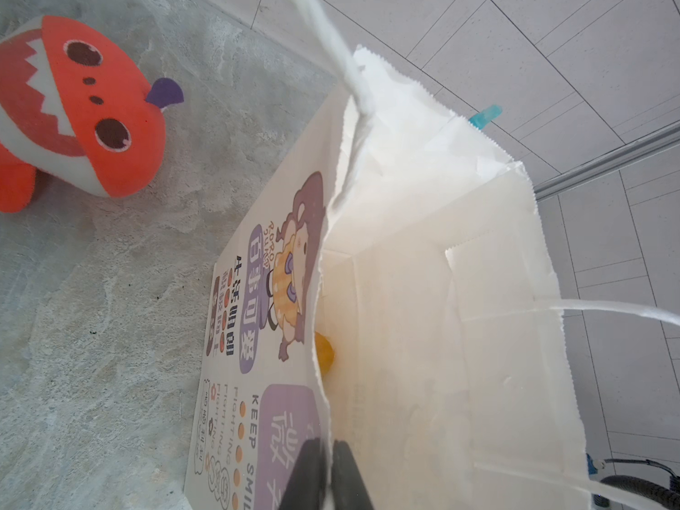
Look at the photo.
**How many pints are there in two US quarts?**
Four pints

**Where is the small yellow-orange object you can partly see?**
Inside the paper bag

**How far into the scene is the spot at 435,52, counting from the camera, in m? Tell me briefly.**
Approximately 0.559 m.

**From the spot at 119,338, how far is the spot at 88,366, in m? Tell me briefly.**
0.031 m or so.

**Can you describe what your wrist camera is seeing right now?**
I'm looking down into an open white paper bag with twisted handles and cartoon printing on its side, with the dark tips of my gripper at the bottom edge. A red plush toy with a toothy face lies on a grey, stone-look surface to the left. Pale floor tiles show on the right.

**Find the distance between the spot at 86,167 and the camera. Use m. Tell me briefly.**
Approximately 0.230 m.

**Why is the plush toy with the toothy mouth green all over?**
It isn't green; the plush toy is mostly orange-red with some white and a bit of purple.

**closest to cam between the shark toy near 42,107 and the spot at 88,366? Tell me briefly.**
The shark toy near 42,107 is nearer.

